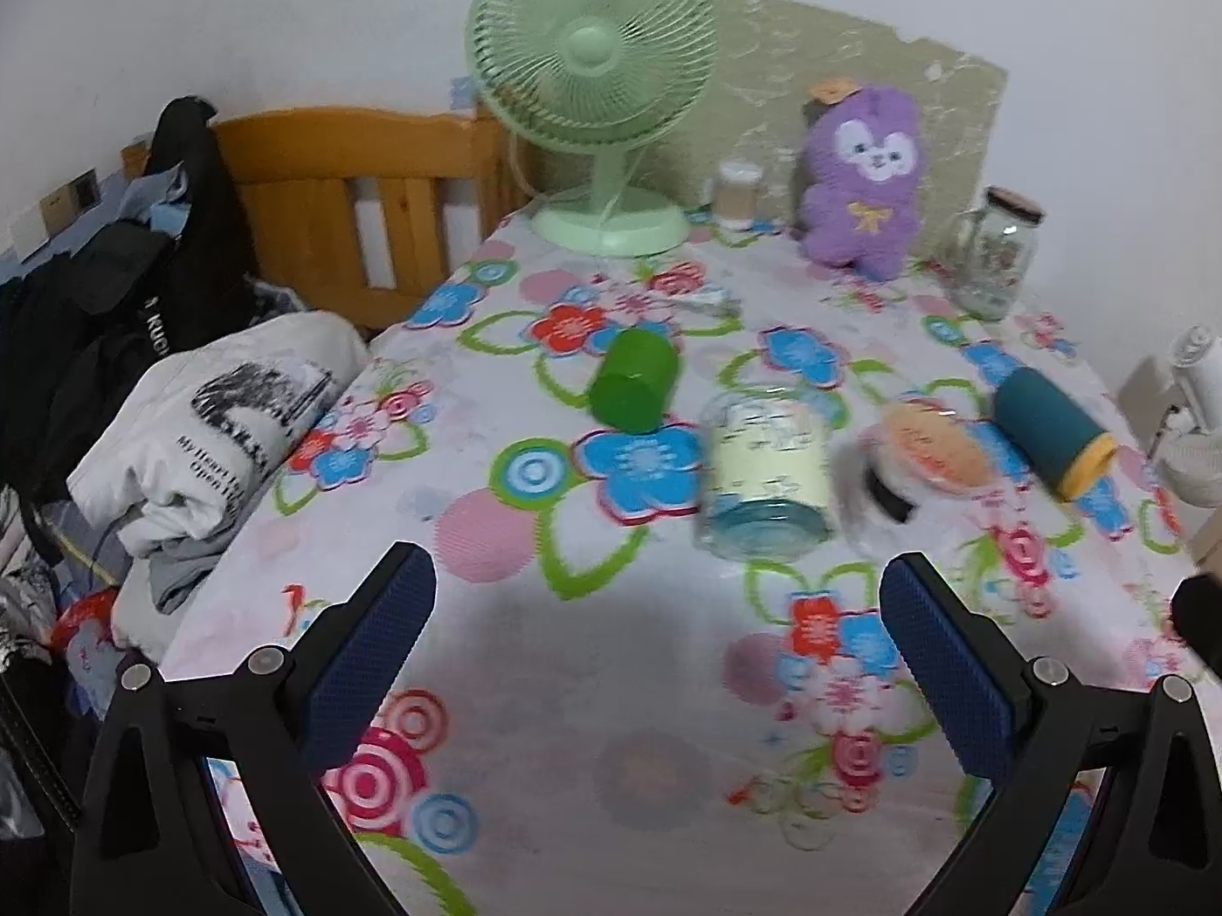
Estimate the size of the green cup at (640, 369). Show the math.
True size ≈ 7.2 cm
Opposite edges: (614, 428), (661, 325)
Size in the image = √((661 − 614)² + (428 − 325)²) = 113 px
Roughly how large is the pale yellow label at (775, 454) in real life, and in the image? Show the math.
True size ≈ 5.9 cm
Opposite edges: (711, 451), (827, 457)
Size in the image = √((827 − 711)² + (457 − 451)²) = 116 px
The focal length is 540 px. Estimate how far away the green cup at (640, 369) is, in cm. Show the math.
Distance = focal length × true size ÷ size in the image = 540 × 7.2 ÷ 113 = 34.4 cm
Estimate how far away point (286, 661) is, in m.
0.062
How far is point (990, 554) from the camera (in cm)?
28.5
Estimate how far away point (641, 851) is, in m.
0.158
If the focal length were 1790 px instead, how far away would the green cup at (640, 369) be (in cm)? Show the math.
Distance = focal length × true size ÷ size in the image = 1790 × 7.2 ÷ 113 = 114.1 cm
